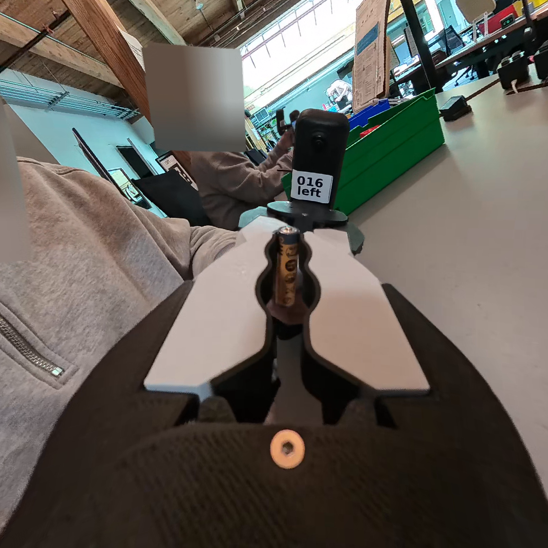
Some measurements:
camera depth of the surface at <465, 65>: 2.27 meters.
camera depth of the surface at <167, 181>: 1.40 meters.
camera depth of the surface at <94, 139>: 4.56 meters.
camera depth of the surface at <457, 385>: 0.07 meters.
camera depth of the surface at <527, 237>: 0.23 meters.
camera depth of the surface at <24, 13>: 3.03 meters.
